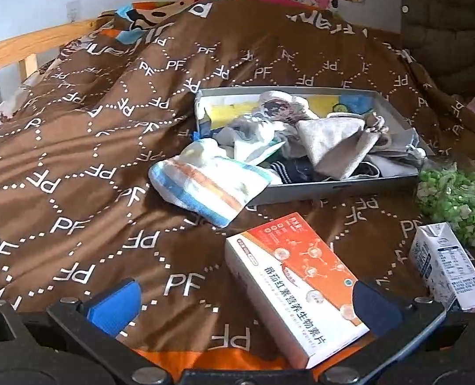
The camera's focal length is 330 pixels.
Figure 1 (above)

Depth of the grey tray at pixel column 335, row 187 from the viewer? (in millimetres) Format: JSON {"result_mm": 390}
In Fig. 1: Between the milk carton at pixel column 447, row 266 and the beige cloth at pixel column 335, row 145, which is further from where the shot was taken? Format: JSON {"result": "beige cloth"}
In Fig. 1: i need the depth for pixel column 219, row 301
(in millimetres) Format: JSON {"result_mm": 259}
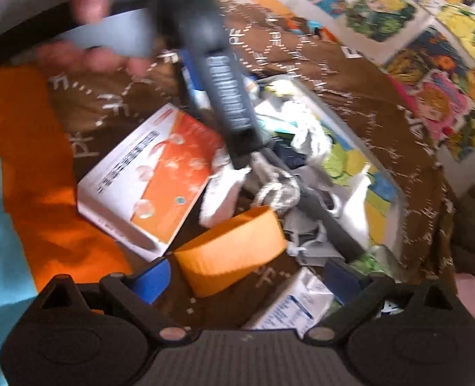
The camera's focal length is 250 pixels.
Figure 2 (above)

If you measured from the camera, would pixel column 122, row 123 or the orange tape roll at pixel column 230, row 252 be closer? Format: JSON {"result": "orange tape roll at pixel column 230, row 252"}
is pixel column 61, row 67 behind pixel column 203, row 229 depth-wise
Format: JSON {"result": false}
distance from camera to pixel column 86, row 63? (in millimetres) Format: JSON {"result_mm": 108}
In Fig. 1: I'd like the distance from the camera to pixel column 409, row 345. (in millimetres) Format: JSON {"result_mm": 67}
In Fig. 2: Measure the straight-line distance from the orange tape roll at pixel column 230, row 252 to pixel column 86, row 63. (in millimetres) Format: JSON {"result_mm": 160}
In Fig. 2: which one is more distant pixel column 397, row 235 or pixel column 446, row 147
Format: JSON {"result": "pixel column 446, row 147"}
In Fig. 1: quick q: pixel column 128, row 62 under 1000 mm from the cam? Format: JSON {"result": true}
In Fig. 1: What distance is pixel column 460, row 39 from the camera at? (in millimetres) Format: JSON {"result_mm": 602}
